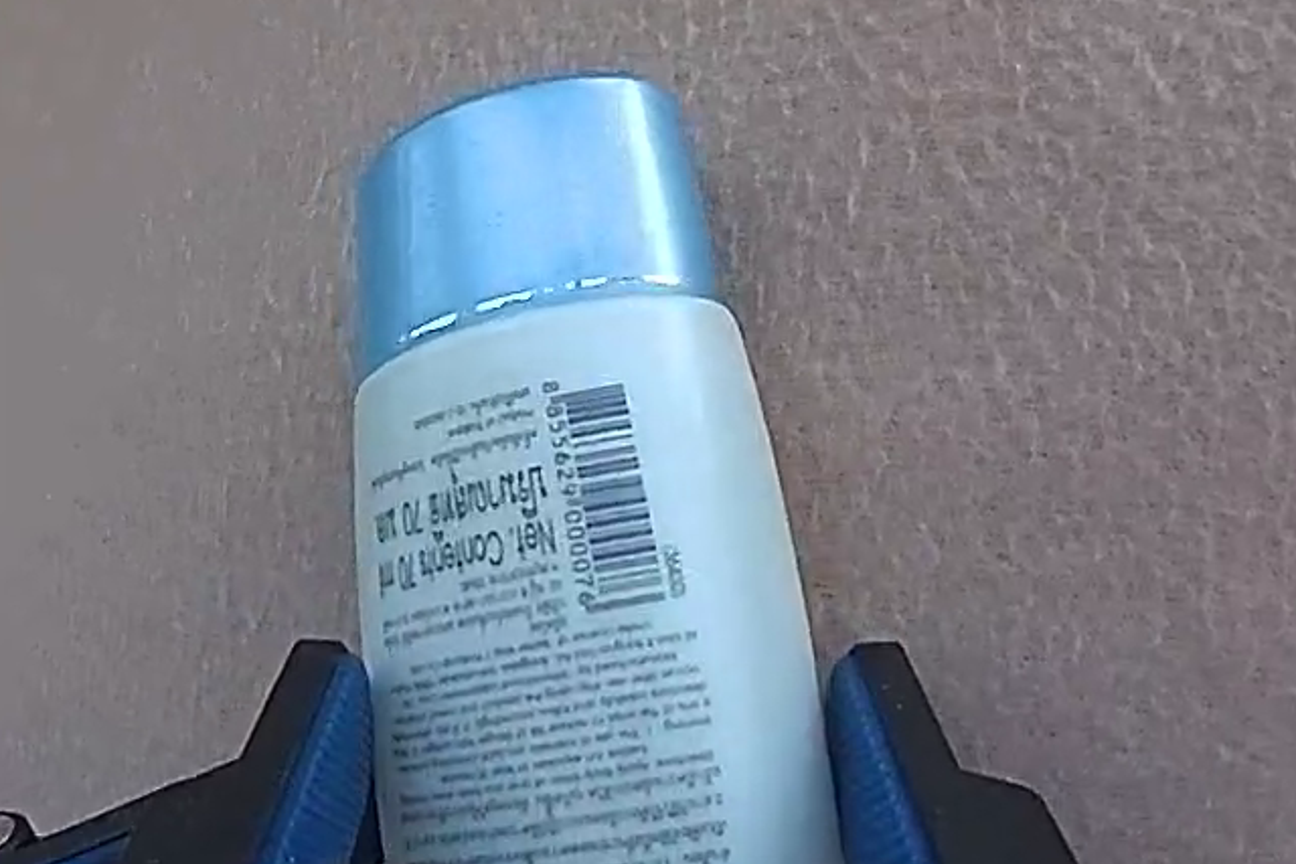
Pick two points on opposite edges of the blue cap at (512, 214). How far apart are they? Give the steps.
Real size ≈ 3.8 cm
Endpoints: (355, 250), (693, 173)
Size in pixels = sqrt((693 - 355)^2 + (250 - 173)^2) = 347 px
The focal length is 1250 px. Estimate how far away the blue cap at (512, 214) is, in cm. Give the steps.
Depth = focal length * real size / size in pixels = 1250 * 3.8 / 347 = 13.7 cm
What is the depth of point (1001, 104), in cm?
13.6
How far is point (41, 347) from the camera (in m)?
0.216
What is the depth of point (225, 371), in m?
0.188
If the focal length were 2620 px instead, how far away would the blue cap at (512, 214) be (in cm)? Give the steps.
Depth = focal length * real size / size in pixels = 2620 * 3.8 / 347 = 28.7 cm
